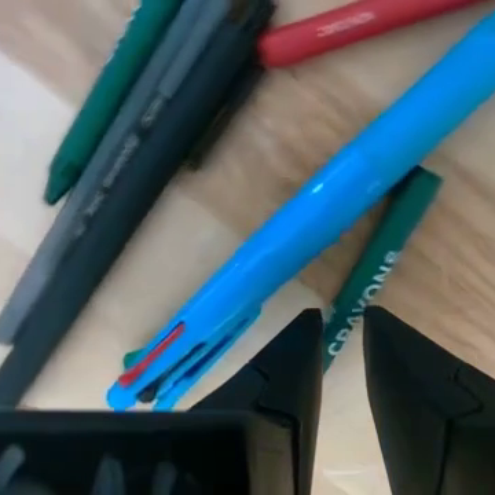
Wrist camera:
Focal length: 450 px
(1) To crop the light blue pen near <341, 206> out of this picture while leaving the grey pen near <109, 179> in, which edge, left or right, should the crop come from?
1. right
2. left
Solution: 1
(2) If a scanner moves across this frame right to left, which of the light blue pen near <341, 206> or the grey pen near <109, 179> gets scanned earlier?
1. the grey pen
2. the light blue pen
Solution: 2
